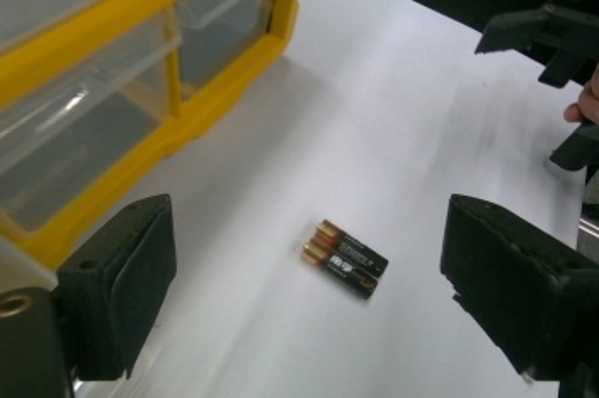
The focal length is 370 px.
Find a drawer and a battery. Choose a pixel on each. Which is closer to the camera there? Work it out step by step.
Drawer: pixel (70, 113), depth ≈ 15.1 cm
Battery: pixel (330, 235), depth ≈ 23.7 cm
Depths: 15.1 < 23.7
Closer: drawer
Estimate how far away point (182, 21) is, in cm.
18.4
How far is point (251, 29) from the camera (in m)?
0.278
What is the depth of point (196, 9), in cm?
18.9
